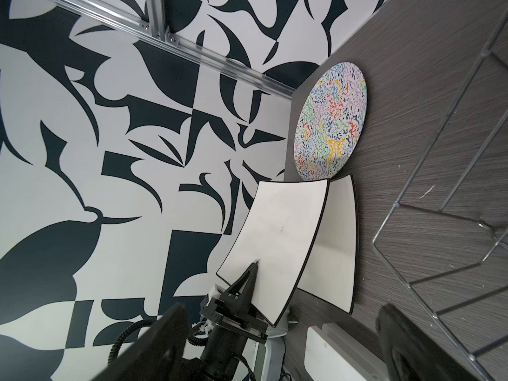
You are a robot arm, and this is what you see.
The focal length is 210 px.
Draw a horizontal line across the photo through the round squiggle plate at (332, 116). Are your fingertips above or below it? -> Below.
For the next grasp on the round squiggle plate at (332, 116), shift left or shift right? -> Right.
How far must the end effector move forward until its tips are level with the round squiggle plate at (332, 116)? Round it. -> 17 inches.
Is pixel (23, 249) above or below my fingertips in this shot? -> Above.
